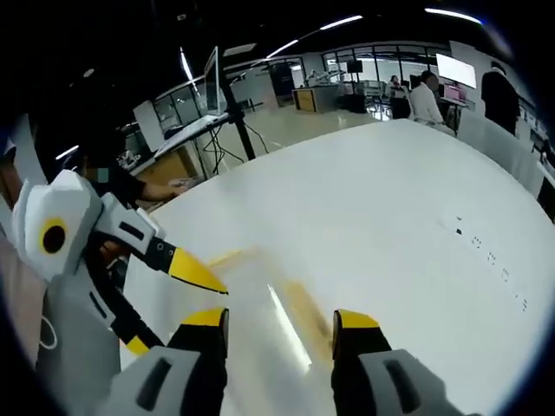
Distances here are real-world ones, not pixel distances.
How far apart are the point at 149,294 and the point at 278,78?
5.649 m

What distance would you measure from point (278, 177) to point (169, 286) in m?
0.307

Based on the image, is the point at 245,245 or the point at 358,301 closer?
the point at 358,301

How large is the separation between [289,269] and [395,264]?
5.36 inches

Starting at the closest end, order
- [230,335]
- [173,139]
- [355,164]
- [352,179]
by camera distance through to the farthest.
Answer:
[230,335], [352,179], [355,164], [173,139]

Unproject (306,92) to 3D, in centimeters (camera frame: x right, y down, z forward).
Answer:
(66.3, -309.4, 353.9)

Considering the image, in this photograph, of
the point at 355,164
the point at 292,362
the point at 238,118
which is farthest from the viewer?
the point at 238,118

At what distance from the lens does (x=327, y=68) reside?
338.6 centimetres

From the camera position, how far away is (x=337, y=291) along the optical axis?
186 mm

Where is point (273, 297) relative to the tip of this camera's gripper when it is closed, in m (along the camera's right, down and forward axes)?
(-0.017, 0.033, 0.071)

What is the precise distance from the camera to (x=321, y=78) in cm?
349.4

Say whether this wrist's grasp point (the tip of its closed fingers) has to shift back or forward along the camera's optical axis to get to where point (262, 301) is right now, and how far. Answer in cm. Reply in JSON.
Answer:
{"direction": "forward", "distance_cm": 7.0}

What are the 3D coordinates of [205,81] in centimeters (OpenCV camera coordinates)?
(-31.6, -60.5, 57.1)

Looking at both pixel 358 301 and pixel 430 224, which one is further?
pixel 430 224

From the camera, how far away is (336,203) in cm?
29.3

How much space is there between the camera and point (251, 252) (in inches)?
10.03

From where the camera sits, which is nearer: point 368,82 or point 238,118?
point 238,118

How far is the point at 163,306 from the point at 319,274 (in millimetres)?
228

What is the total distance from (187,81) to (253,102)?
205.0 centimetres

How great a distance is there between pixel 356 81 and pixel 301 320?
480.6 centimetres

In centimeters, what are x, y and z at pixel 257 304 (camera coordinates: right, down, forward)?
(-2.5, 9.7, 19.5)

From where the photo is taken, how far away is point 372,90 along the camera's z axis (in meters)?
2.973

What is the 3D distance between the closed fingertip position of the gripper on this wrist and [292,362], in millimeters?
84

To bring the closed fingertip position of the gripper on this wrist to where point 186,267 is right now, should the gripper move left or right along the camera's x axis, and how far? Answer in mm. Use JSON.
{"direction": "left", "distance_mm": 77}

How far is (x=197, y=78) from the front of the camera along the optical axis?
133.97 inches

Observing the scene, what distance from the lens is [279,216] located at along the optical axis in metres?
0.299

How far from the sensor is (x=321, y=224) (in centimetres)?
26.5
